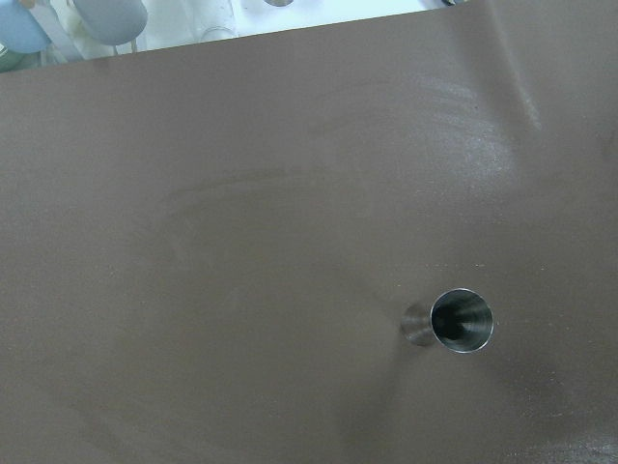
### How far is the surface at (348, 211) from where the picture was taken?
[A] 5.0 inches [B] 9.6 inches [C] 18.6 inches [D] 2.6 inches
C

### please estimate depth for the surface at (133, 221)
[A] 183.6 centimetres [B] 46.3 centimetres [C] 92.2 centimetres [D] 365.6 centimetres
B

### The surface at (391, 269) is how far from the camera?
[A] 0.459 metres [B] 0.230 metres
A

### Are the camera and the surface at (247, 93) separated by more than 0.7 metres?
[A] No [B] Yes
A

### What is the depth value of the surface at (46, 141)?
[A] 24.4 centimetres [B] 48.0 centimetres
B

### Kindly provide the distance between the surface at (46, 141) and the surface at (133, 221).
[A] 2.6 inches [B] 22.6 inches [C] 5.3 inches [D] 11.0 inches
C

